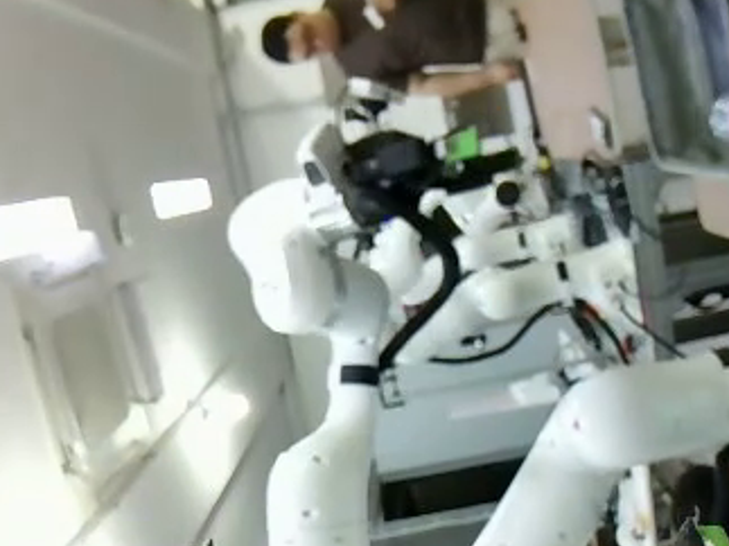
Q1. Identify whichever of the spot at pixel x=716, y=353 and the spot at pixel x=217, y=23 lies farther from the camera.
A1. The spot at pixel x=217, y=23.

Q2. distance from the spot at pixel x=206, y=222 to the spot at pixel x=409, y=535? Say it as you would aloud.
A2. Two hundred thirty-one centimetres.

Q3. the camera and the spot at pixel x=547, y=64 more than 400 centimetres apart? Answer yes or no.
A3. No.

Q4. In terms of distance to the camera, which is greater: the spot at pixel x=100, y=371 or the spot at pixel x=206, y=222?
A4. The spot at pixel x=206, y=222.

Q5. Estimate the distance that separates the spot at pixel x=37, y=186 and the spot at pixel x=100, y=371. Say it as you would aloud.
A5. Seventy-five centimetres.

